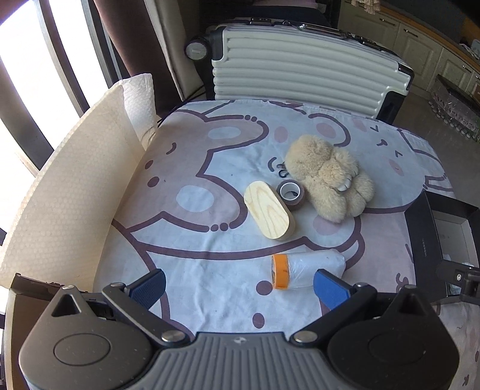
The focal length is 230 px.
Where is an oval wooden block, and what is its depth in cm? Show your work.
Position in the image: (268, 214)
Opposite edges: (254, 220), (283, 201)
Apparent span = √((283 - 254)² + (220 - 201)²) = 35 px
Real span ≈ 4.7 cm
Distance = focal length · real span / apparent span = 230 · 4.7 / 35 = 30.9 cm
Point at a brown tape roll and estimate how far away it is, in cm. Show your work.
Position in the image: (290, 192)
Opposite edges: (282, 181), (301, 204)
Apparent span = √((301 - 282)² + (204 - 181)²) = 30 px
Real span ≈ 4.4 cm
Distance = focal length · real span / apparent span = 230 · 4.4 / 30 = 33.7 cm
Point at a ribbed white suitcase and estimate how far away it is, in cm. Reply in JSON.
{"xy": [299, 69], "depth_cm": 39.3}
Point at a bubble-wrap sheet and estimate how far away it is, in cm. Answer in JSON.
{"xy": [69, 192], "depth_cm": 25.4}
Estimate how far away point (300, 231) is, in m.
0.315
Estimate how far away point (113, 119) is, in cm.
31.8
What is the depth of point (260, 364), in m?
0.050
